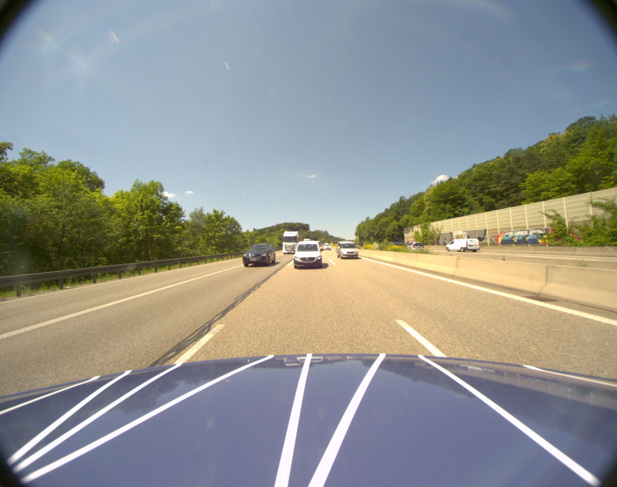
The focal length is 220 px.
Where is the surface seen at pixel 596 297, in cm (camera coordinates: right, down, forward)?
(619, 111, 467)

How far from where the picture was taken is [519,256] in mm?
21376

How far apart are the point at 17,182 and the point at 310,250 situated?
73.8 ft

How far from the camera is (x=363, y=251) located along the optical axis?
27.0 metres

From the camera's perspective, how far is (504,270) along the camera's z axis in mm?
6945

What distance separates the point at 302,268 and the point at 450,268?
8536mm

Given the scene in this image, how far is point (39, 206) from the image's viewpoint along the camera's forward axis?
13.9 meters

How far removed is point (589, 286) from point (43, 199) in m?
30.3

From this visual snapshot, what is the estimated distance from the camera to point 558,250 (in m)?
21.3

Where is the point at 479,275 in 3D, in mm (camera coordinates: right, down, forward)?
(6223, 1083, 7938)

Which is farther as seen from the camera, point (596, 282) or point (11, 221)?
point (11, 221)

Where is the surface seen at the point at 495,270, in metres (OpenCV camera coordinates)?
(6.25, 0.83, 7.29)

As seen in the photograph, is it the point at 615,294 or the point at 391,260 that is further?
the point at 391,260

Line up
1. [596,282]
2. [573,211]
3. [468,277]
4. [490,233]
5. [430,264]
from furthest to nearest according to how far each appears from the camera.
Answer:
[490,233]
[573,211]
[430,264]
[468,277]
[596,282]

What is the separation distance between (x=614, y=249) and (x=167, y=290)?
31214 mm

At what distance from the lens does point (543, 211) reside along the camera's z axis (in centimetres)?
2437

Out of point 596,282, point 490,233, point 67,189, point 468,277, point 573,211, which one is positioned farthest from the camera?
point 490,233

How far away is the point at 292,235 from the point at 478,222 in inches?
1175

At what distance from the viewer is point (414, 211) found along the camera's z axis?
58.2m

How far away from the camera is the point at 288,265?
55.0 ft

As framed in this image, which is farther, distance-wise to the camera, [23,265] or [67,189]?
[67,189]

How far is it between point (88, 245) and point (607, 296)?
2667 cm

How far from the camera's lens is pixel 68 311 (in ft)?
19.6
